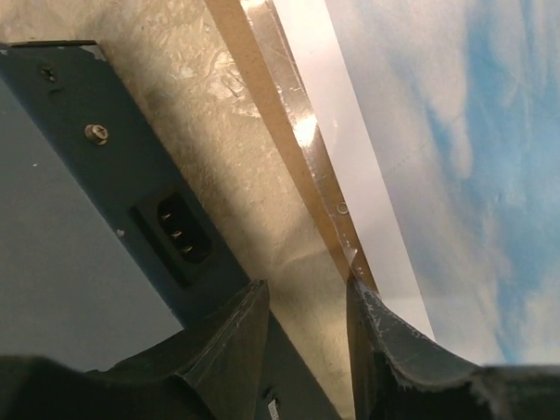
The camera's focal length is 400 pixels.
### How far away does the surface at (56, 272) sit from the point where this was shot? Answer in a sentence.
The scene depth at the surface at (56, 272) is 137 mm.

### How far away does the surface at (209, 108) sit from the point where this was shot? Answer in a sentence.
The scene depth at the surface at (209, 108) is 144 mm.

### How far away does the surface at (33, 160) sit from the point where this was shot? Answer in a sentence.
The scene depth at the surface at (33, 160) is 120 mm.

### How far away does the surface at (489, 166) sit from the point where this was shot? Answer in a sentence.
The scene depth at the surface at (489, 166) is 115 mm.

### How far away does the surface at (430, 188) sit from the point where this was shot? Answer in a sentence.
The scene depth at the surface at (430, 188) is 124 mm.

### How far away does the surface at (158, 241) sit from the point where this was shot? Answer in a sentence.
The scene depth at the surface at (158, 241) is 131 mm.

